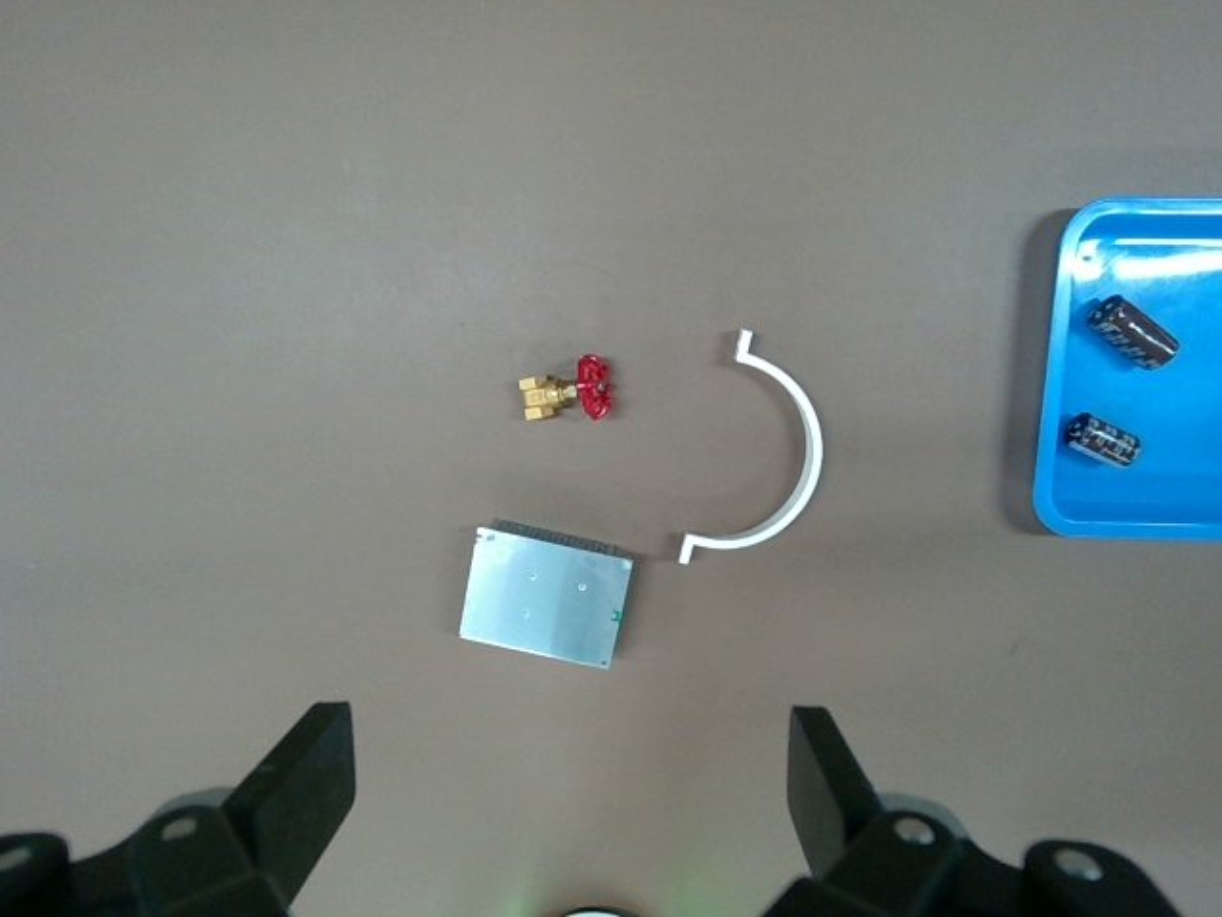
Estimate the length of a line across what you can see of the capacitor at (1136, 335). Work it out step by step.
Real size: about 6.9 cm
Opposite edges: (1096, 304), (1168, 361)
Size in the image = sqrt((1168 - 1096)^2 + (361 - 304)^2) = 92 px
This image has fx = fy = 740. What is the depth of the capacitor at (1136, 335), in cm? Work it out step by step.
Depth = focal length * real size / size in the image = 740 * 6.9 / 92 = 55.5 cm
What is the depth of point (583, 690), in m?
0.666
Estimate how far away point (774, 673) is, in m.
0.656
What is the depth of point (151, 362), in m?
0.632
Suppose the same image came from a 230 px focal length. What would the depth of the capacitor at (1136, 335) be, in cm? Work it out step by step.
Depth = focal length * real size / size in the image = 230 * 6.9 / 92 = 17.2 cm
